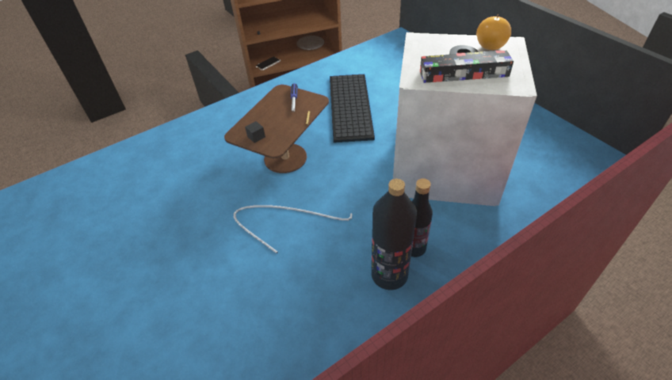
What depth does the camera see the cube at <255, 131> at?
Approximately 44.8 inches
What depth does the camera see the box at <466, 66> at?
Approximately 37.4 inches
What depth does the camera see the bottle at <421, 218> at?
Approximately 38.5 inches
